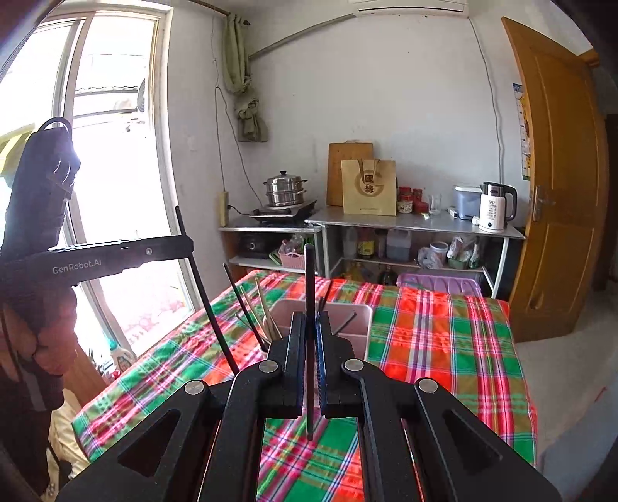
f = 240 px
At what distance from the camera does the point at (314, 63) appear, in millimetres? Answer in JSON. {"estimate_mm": 1290}
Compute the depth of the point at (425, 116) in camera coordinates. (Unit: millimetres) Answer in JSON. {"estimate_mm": 1178}
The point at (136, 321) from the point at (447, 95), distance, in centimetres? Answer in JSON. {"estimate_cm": 287.5}
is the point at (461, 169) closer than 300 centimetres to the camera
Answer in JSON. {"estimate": true}
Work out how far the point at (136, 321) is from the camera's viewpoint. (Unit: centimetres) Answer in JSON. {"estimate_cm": 159.0}
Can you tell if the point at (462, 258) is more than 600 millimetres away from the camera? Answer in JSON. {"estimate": true}
